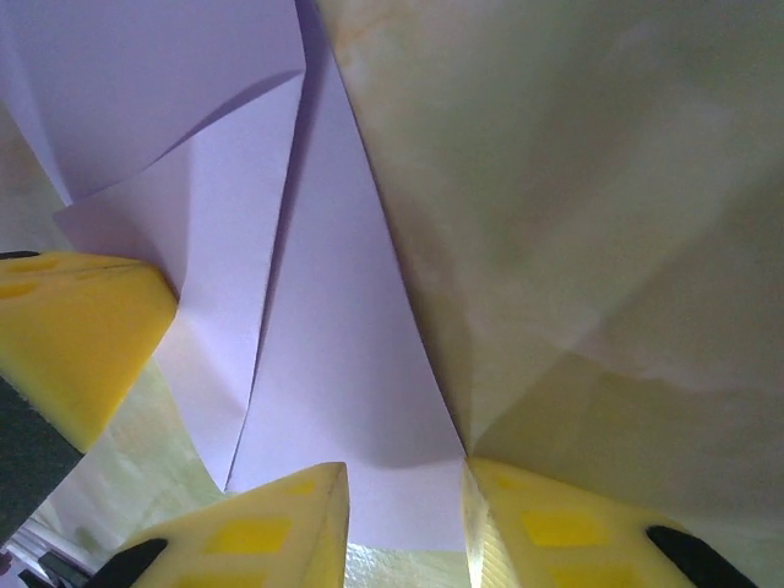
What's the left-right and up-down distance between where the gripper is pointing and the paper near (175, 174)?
4.8 cm left and 5.3 cm up
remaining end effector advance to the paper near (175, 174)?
about 3.3 cm
